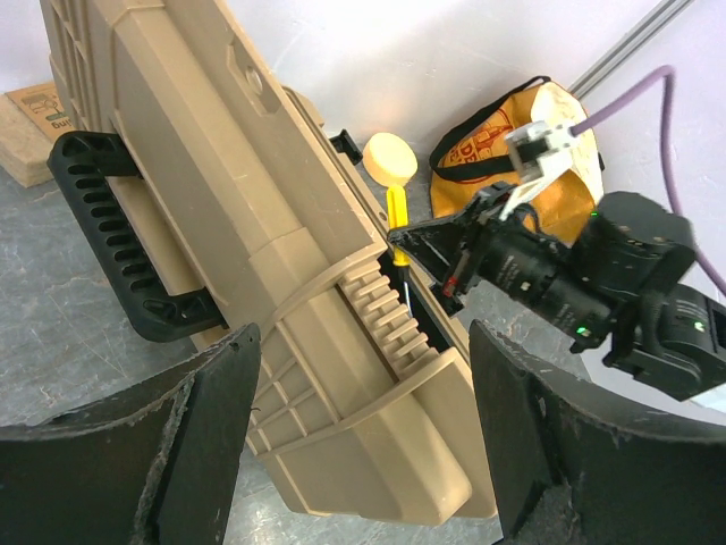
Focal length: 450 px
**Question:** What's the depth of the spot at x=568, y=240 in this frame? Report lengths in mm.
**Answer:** 819 mm from the camera.

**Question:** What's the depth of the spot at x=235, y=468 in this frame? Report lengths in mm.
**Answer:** 121 mm from the camera.

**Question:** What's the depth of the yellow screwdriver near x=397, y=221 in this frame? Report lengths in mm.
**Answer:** 451 mm from the camera.

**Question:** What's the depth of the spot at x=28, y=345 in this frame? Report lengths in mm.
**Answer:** 463 mm from the camera.

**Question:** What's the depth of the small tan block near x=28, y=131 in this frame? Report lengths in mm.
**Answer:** 517 mm from the camera.

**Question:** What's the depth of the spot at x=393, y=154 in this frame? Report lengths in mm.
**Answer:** 855 mm from the camera.

